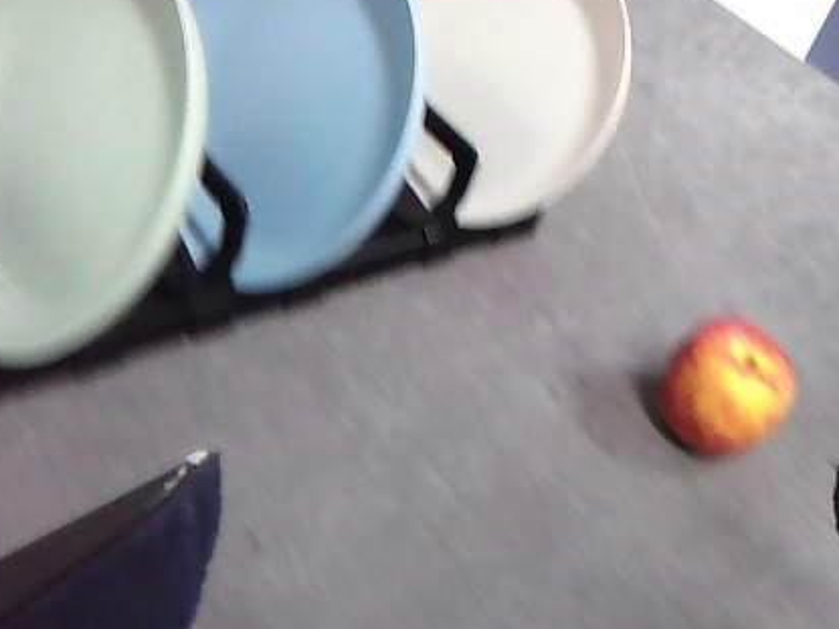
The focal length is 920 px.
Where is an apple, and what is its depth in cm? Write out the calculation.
Location: (728, 389)
Edge pixels: (677, 437), (773, 341)
Apparent size = √((773 - 677)² + (437 - 341)²) = 136 px
Real size ≈ 7.8 cm
Distance from the camera = focal length × real size / apparent size = 920 × 7.8 / 136 = 52.8 cm
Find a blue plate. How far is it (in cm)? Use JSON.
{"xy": [306, 15], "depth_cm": 50.3}
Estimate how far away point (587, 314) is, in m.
0.599
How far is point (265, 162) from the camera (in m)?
0.501
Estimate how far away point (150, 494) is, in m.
0.115
